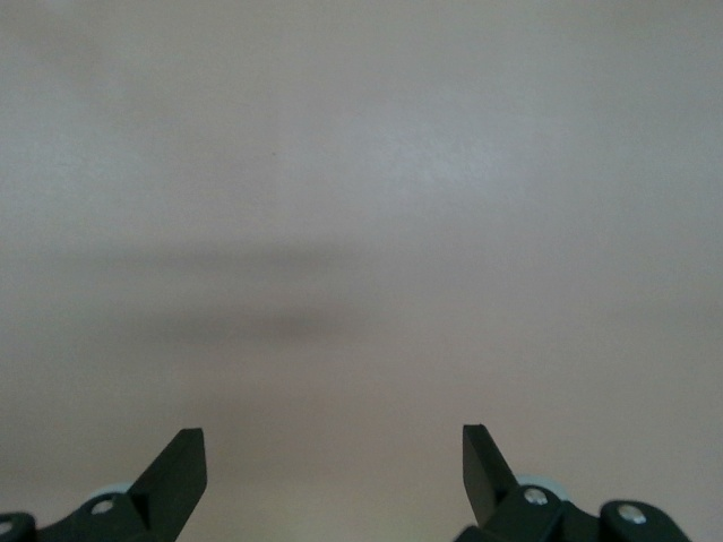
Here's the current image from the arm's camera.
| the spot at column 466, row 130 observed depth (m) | 0.576 |
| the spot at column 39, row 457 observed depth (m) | 0.650 |
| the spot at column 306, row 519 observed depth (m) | 0.667 |
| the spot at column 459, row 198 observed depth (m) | 0.590 |
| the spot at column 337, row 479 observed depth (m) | 0.656 |
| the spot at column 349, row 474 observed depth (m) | 0.655 |
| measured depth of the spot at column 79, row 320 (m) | 0.618 |
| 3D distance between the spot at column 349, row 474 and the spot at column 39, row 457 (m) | 0.464 |
